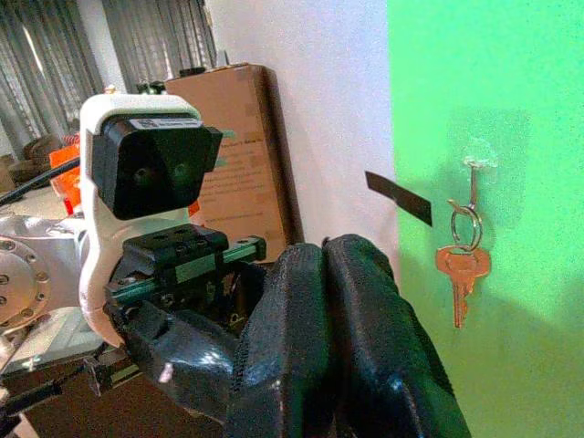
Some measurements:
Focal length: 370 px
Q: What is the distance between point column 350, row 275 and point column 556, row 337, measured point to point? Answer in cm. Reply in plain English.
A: Straight line: 13.4 cm.
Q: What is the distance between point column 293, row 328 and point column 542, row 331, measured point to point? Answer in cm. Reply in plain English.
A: Straight line: 15.2 cm.
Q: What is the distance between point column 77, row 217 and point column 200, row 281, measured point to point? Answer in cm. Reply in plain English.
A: Straight line: 10.4 cm.
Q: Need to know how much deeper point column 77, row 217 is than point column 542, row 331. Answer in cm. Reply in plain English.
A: My estimate is 4.8 cm.
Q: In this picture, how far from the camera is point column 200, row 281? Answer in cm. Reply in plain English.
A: About 15.4 cm.
